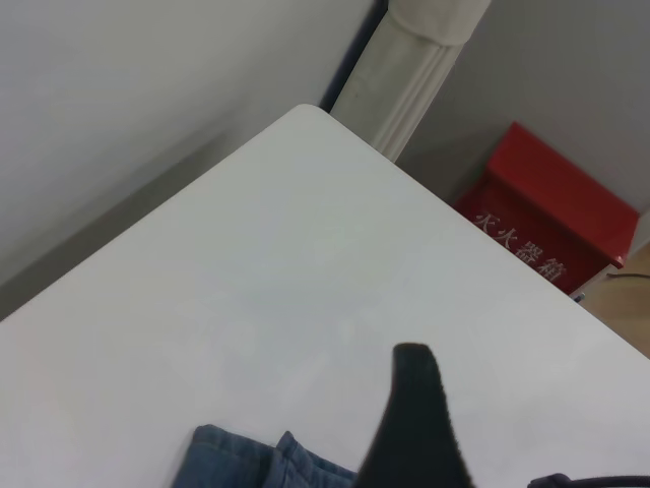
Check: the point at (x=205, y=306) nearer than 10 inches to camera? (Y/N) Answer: N
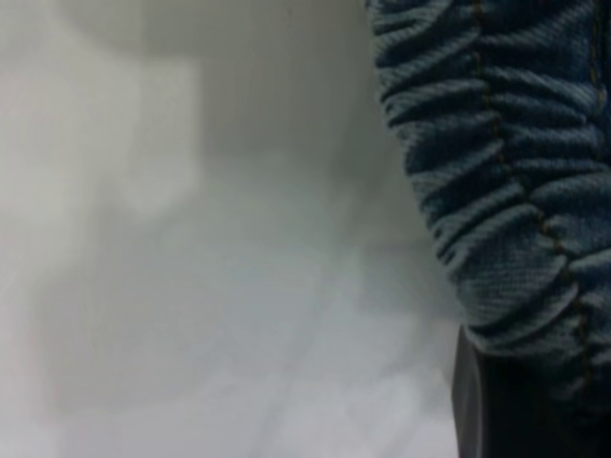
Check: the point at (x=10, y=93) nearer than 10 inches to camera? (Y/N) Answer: Y
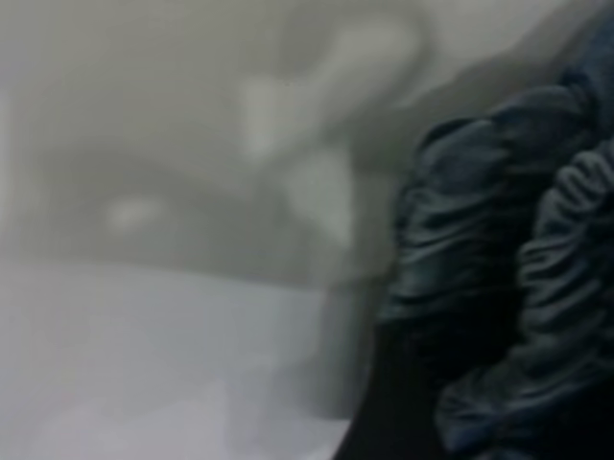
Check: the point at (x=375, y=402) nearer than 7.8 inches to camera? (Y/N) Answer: Y
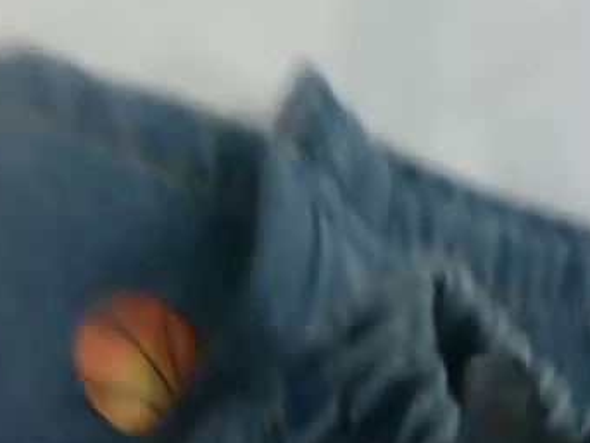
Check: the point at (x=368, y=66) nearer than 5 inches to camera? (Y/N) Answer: N
